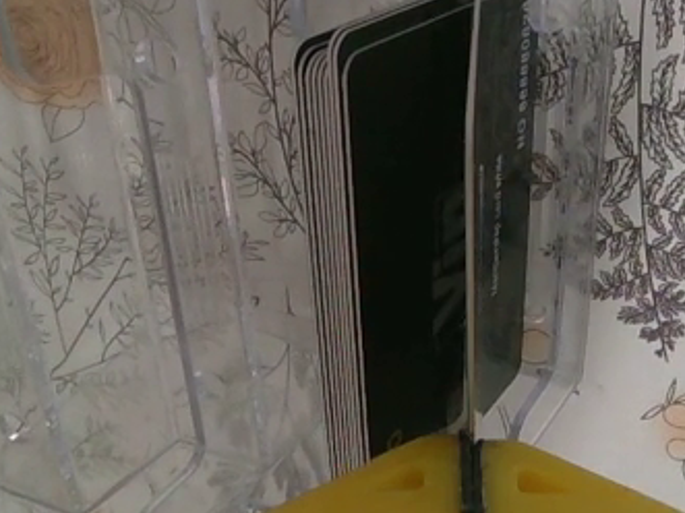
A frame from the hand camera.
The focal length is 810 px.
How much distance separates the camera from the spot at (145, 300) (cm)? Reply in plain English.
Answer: The spot at (145, 300) lies at roughly 22.7 cm from the camera.
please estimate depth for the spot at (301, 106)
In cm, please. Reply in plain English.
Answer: From where the picture was taken, the spot at (301, 106) is about 10.3 cm away.
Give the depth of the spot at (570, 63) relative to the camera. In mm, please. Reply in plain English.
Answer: Seen from the camera, the spot at (570, 63) lies at a depth of 138 mm.
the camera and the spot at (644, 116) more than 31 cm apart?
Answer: no
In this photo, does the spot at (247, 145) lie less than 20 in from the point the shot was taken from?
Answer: yes
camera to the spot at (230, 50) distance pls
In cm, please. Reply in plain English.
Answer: Along the camera's viewing axis, the spot at (230, 50) is 17.3 cm out.
